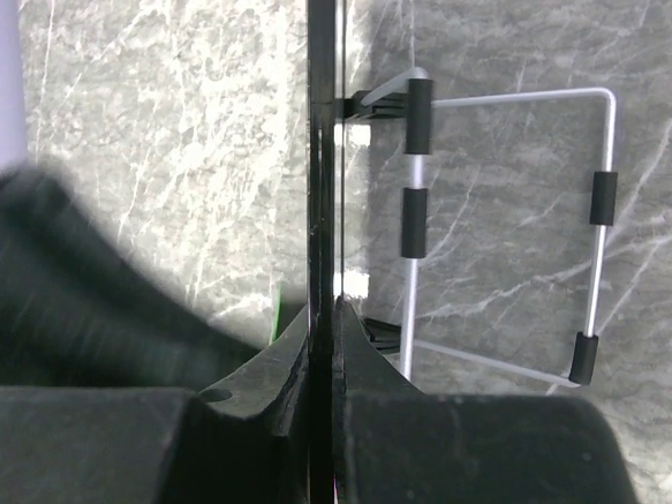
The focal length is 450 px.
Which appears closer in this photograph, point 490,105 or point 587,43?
point 587,43

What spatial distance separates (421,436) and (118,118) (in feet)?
1.74

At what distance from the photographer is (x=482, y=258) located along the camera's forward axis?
0.27 metres

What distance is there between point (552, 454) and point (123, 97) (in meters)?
0.53

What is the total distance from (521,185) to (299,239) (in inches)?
6.70

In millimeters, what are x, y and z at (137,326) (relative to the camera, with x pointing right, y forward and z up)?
(-67, 154, -25)

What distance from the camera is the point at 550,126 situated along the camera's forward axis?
0.24 meters

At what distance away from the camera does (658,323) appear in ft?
0.72

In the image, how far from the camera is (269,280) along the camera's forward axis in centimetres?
38.0

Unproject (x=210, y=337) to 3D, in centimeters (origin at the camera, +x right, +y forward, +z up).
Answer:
(-4.7, 16.9, -3.2)

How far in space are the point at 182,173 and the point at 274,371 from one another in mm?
380

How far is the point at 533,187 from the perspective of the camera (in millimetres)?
247

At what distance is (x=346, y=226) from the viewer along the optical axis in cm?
32.5

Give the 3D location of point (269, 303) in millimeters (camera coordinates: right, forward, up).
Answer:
(-56, 384, -44)

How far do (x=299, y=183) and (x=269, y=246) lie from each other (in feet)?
0.20

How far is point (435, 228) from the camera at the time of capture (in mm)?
284

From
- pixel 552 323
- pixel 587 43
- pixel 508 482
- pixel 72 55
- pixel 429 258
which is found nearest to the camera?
pixel 508 482

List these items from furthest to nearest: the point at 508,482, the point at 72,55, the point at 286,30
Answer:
the point at 72,55 → the point at 286,30 → the point at 508,482

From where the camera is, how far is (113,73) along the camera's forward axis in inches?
18.72

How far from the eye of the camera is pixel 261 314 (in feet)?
1.28

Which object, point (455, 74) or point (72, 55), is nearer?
point (455, 74)

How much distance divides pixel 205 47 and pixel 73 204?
0.28 metres

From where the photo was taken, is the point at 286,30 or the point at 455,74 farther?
the point at 286,30
